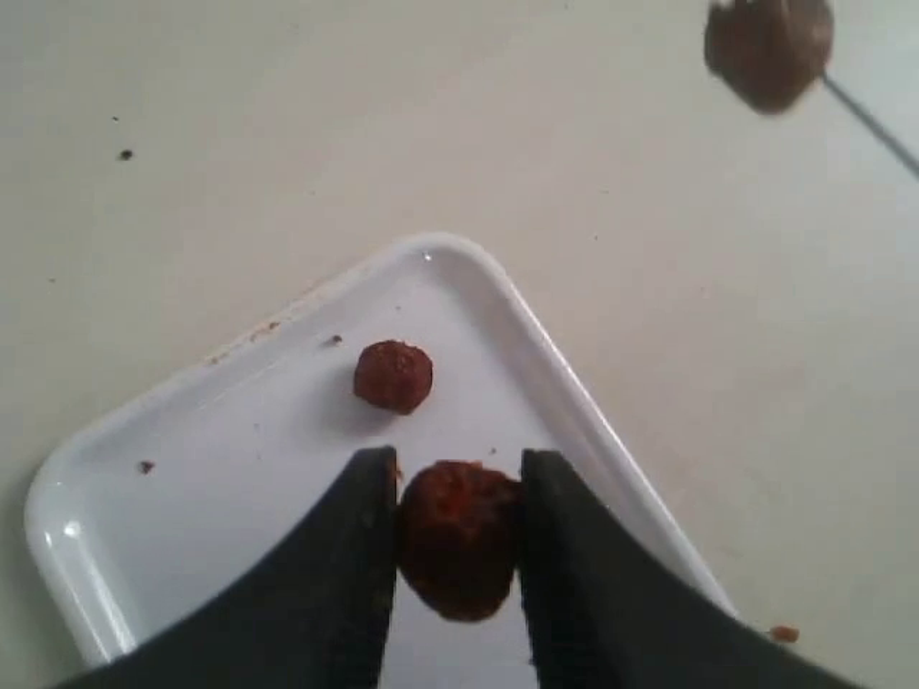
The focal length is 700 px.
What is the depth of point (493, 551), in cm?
10.9
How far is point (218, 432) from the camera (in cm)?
26.6
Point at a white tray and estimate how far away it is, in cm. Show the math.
Pixel: (247, 434)
Edges: (42, 468), (605, 421)
Apparent span = √((605 − 42)² + (468 − 421)²) = 565 px
Actual span ≈ 20.4 cm
Distance from the camera = focal length × actual span ÷ apparent span = 700 × 20.4 ÷ 565 = 25.3 cm
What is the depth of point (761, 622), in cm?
26.6
